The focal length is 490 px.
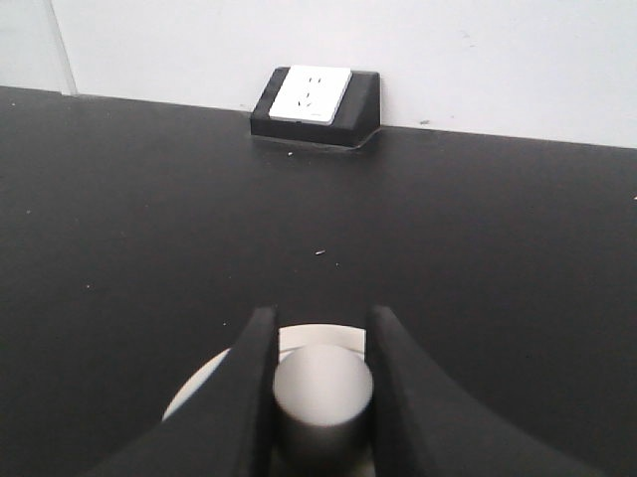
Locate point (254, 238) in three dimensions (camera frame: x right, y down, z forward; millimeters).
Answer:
(-56, 16, 419)

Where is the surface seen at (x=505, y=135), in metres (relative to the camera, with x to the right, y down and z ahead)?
(0.221, -0.102, 0.588)

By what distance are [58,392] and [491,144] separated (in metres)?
0.48

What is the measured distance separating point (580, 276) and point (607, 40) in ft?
0.95

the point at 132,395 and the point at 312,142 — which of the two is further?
the point at 312,142

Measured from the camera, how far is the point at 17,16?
866 millimetres

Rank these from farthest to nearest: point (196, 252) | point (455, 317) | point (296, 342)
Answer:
point (196, 252)
point (455, 317)
point (296, 342)

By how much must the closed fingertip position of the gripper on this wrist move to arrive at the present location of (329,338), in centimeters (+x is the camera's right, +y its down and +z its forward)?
(0.5, 2.8, 11.9)

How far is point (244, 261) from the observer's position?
39.0cm

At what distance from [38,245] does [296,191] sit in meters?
0.24

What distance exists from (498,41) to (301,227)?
31.6 centimetres

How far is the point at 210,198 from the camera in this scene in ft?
1.62

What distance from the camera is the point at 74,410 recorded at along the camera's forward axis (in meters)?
0.27

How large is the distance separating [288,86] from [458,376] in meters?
0.46

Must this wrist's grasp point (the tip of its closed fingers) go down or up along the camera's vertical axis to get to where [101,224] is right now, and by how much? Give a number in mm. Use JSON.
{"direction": "up", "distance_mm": 27}

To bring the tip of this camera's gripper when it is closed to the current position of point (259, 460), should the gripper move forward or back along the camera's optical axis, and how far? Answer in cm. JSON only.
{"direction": "back", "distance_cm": 3.4}

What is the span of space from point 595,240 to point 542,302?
9.8cm

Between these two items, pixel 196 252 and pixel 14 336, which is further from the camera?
pixel 196 252

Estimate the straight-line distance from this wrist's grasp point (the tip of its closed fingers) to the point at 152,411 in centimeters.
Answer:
18.9

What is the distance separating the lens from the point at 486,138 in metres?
0.58

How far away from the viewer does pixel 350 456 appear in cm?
9.9

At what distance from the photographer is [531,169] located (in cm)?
50.3

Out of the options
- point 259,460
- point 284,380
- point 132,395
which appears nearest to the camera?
point 259,460

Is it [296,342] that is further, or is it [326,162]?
[326,162]

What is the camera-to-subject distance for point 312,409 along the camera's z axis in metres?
0.10

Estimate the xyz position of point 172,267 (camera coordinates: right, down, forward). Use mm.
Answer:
(-116, 37, 389)

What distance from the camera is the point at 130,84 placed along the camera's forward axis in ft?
2.70
